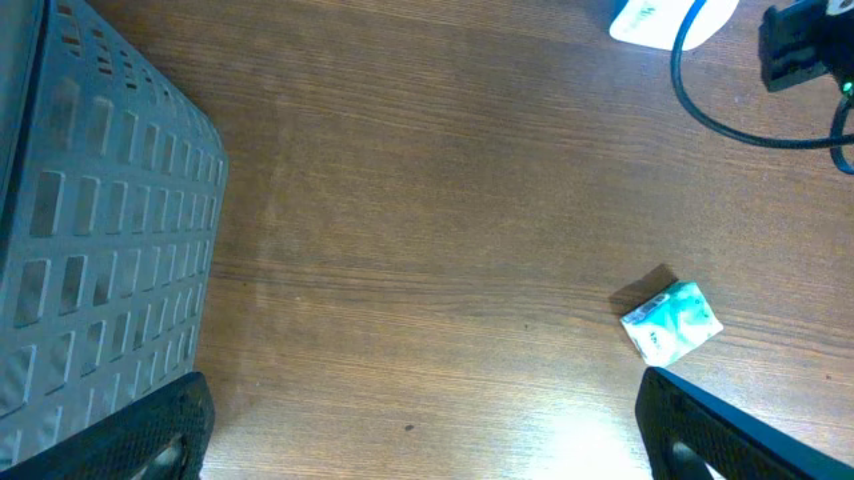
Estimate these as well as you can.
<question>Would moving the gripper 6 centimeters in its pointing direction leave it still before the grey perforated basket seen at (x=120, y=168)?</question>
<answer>yes</answer>
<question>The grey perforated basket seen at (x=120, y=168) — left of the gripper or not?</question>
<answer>yes</answer>
